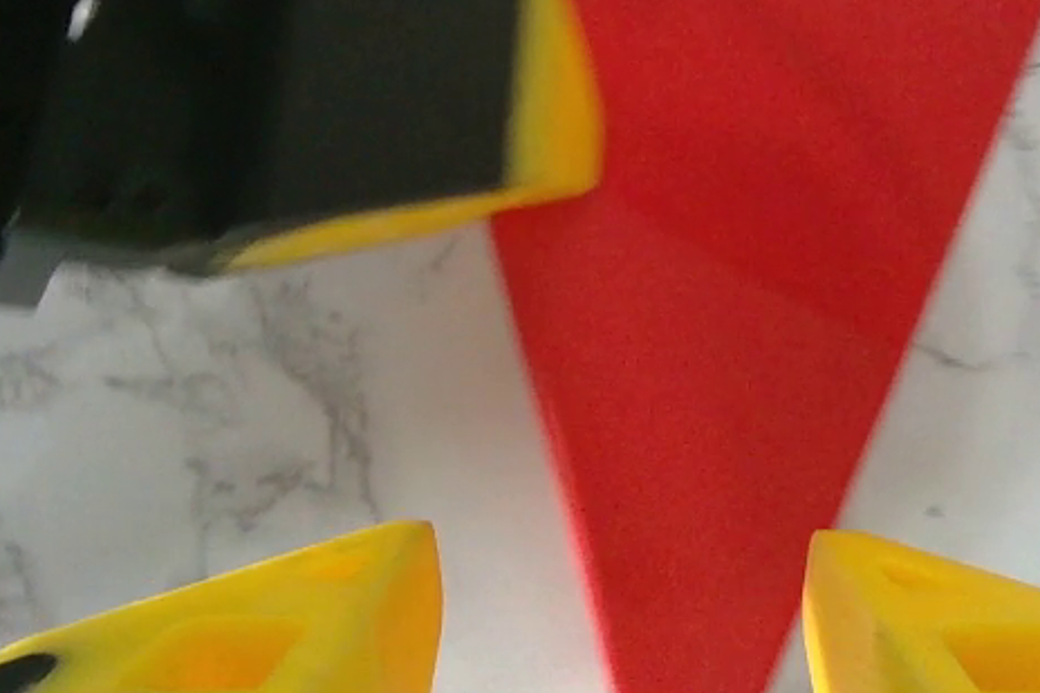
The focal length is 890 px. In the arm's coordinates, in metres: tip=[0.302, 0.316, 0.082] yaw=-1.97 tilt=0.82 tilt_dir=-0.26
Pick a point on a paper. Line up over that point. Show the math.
Paper: pixel (790, 225)
Going straight down, the gripper lands at: (684, 575)
Error right in the picture ≈ 0.023 m
Error up in the picture ≈ 0.064 m
Picture right, in the arm's axes = (cos(yaw), sin(yaw)) = (cos(-1.97), sin(-1.97)) = (-0.389, -0.921)
Picture up, in the arm's axes = (-sin(yaw), cos(yaw)) = (0.921, -0.389)
Move = error right × picture right + error up × picture up = 0.023 × (-0.389, -0.921) + 0.064 × (0.921, -0.389) = (0.050, -0.046) m
Goal = tip + move = (0.302, 0.316) + (0.050, -0.046) = (0.352, 0.270) m
Length of the move = √(0.050² + (-0.046)²) = 0.068 m
Already lined up (within 0.02 m)? 0.068 ≥ 0.02, so no
